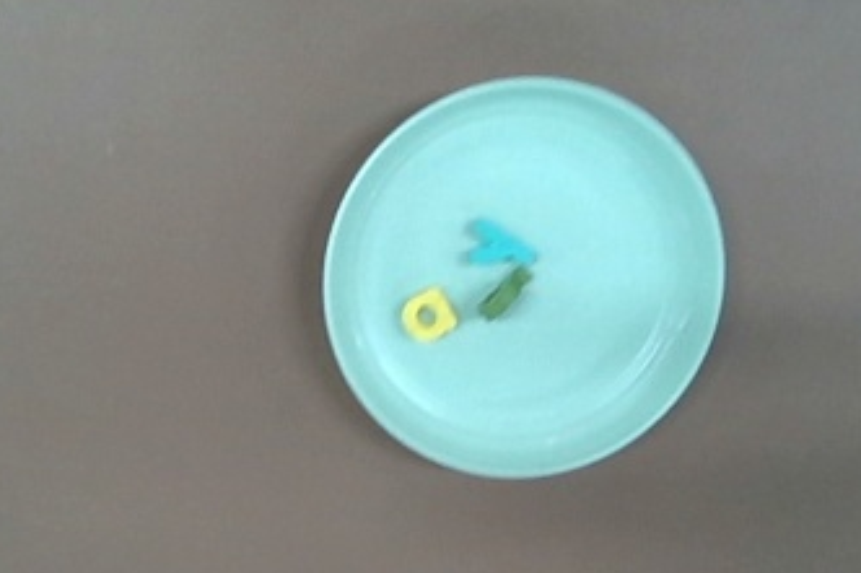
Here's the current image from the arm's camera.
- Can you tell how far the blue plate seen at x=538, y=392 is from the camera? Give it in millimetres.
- 533 millimetres
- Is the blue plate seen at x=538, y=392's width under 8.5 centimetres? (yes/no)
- No
